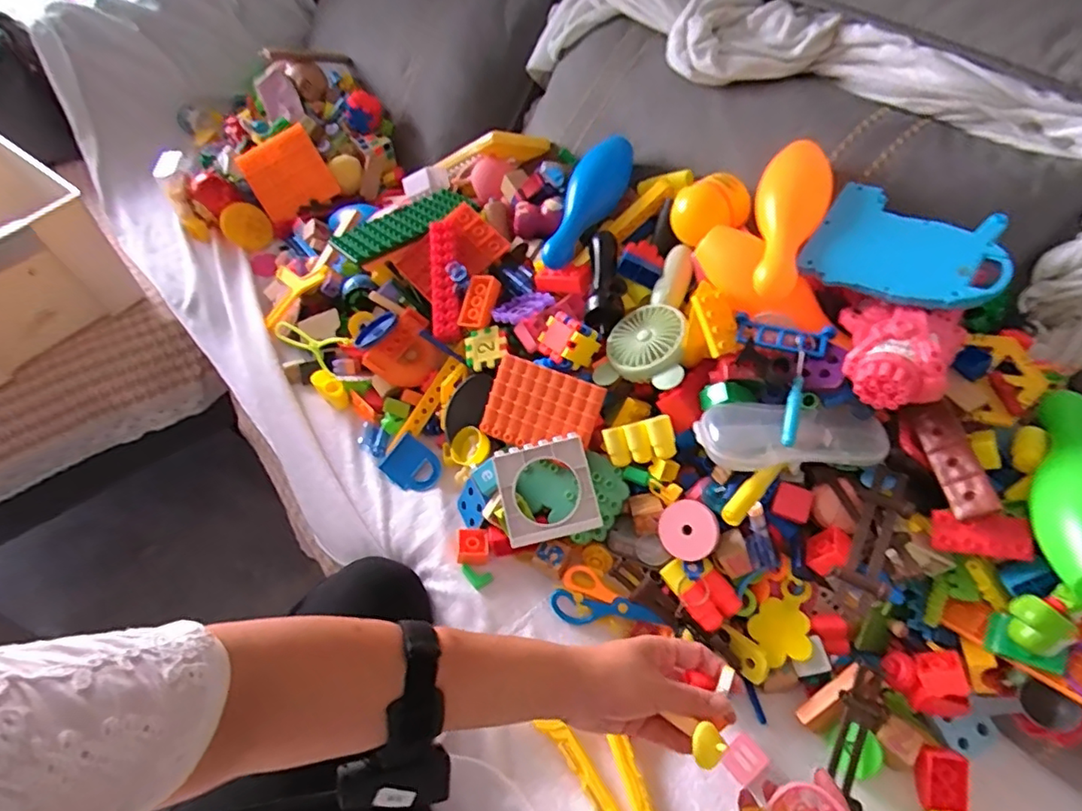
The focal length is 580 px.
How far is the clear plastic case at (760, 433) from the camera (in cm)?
52.6
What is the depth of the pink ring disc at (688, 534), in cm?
55.3
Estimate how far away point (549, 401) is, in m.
0.626
